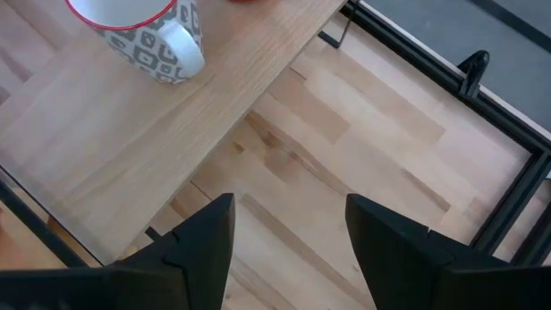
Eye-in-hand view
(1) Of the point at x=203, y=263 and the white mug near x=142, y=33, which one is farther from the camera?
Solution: the white mug near x=142, y=33
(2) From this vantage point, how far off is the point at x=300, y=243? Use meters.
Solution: around 0.403 meters
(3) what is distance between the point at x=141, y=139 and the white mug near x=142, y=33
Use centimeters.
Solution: around 11.4 centimeters
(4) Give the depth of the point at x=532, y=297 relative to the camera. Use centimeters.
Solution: around 4.2 centimeters
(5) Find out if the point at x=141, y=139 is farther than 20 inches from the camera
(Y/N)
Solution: N
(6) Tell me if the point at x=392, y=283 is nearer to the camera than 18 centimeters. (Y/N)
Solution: Y
